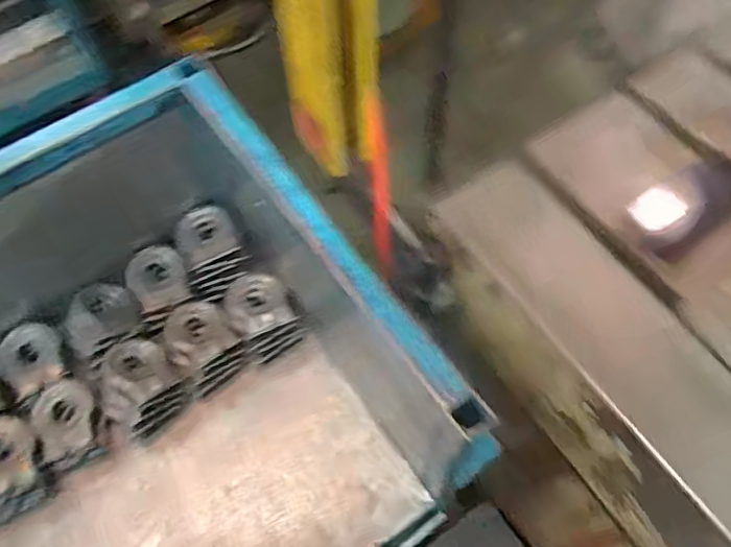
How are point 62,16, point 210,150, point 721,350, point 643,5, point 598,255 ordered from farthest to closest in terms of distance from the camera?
point 643,5
point 62,16
point 210,150
point 598,255
point 721,350

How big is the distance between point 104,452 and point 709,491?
808 millimetres

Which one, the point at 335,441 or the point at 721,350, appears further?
the point at 335,441

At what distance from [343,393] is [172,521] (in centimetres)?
30.9

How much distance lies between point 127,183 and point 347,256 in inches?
19.30

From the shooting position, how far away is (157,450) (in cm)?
96.1

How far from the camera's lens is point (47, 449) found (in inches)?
35.94

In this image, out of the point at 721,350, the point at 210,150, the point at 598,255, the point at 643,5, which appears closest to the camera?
the point at 721,350

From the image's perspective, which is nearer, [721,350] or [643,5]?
[721,350]

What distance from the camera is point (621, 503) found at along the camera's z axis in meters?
0.686

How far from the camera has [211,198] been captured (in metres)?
1.065

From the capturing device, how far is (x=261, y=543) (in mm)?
918

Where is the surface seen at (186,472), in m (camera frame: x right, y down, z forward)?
(-0.269, 0.299, 0.955)

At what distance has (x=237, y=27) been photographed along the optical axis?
2015 mm

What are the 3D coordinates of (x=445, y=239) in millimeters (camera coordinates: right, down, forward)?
(87, -37, 690)

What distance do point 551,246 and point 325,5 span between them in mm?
366

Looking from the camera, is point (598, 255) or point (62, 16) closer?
point (598, 255)

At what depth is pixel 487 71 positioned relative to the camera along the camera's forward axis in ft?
7.256

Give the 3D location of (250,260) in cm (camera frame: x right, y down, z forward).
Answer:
(-18.8, -2.1, 103.4)

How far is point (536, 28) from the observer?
85.36 inches

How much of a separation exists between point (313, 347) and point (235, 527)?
290 millimetres

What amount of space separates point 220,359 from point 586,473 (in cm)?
54.6

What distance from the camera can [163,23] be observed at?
1.887 meters
